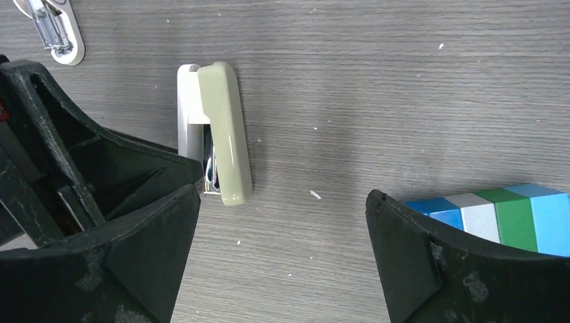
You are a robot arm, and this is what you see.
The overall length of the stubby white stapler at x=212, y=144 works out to 9.3 cm.
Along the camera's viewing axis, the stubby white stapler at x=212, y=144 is 21.4 cm out.
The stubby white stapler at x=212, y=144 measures 4.9 cm across.
